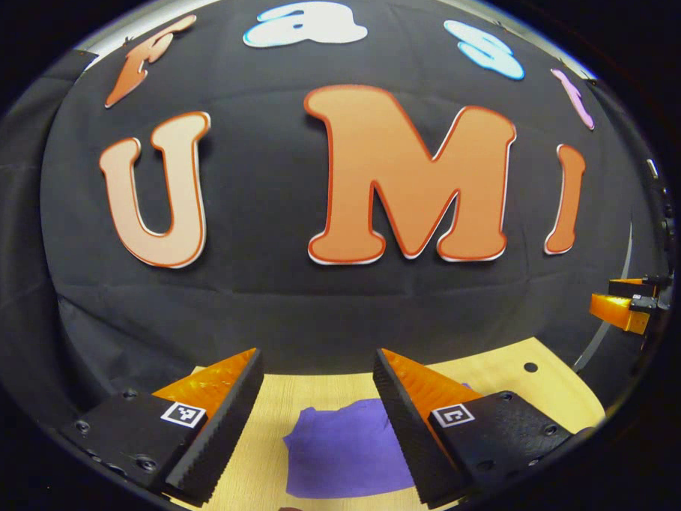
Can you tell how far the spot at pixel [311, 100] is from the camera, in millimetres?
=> 275
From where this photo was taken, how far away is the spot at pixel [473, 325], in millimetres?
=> 499
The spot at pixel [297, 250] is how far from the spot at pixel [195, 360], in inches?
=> 18.2
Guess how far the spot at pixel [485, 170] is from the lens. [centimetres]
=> 31.6
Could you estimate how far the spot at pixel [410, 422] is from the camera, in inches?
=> 2.9
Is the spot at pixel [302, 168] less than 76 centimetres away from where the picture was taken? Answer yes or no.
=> Yes.
